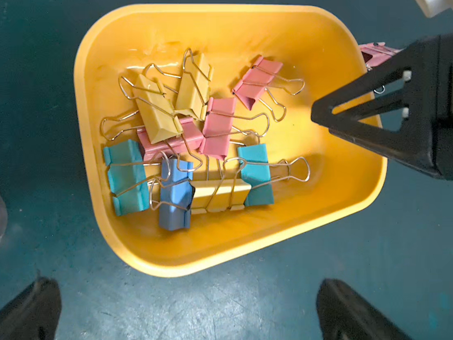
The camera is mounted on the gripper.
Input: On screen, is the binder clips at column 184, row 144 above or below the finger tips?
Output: above
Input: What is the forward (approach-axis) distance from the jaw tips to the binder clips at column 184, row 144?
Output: 13.5 cm
